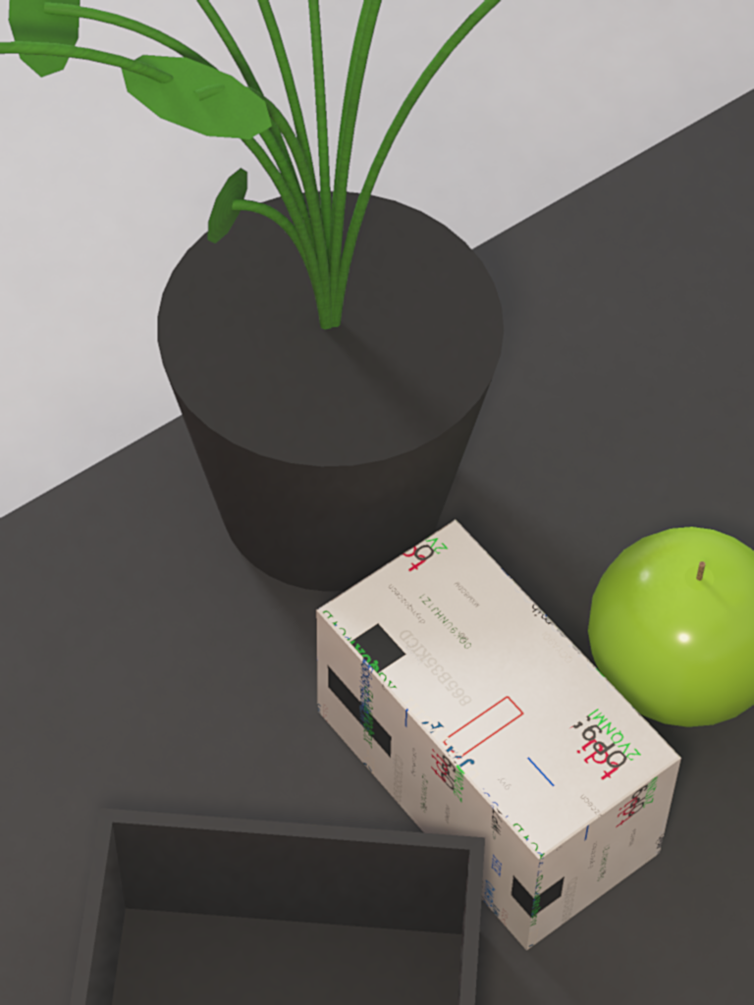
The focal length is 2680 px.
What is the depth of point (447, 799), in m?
1.00
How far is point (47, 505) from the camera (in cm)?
113.1
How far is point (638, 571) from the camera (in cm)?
103.7
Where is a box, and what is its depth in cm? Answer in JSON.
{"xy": [494, 729], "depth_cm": 98.4}
